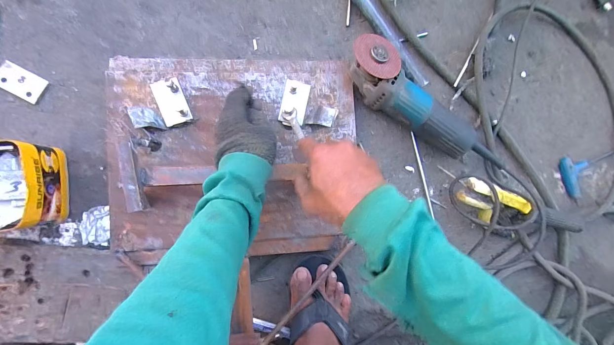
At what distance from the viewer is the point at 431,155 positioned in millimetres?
542

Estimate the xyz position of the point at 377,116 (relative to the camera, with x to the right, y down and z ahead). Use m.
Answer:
(0.127, -0.101, 0.526)

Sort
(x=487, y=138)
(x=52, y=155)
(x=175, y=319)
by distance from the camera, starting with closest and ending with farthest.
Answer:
1. (x=175, y=319)
2. (x=52, y=155)
3. (x=487, y=138)

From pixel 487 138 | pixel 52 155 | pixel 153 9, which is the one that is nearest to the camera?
pixel 52 155

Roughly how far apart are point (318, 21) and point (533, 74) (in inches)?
17.46

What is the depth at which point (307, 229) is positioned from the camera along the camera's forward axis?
0.47m

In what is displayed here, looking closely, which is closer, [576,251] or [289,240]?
[289,240]

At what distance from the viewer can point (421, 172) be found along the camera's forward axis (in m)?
0.53

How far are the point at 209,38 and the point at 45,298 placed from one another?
46.1 centimetres

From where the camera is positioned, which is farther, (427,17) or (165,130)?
(427,17)

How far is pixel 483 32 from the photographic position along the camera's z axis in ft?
1.76

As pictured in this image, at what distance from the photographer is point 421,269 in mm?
252

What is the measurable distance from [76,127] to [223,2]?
309 millimetres

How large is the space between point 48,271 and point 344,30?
23.62 inches

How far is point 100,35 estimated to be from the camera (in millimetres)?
465

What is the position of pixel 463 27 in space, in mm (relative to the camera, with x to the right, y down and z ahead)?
(305, -283, 570)

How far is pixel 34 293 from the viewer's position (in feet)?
1.36

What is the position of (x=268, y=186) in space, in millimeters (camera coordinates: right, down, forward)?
(-60, 21, 462)

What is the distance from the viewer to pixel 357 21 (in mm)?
533

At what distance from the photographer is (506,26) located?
1.853 ft

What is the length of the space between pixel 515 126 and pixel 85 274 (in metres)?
0.78

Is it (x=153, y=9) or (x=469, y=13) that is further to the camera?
(x=469, y=13)

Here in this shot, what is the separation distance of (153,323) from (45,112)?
0.42 m
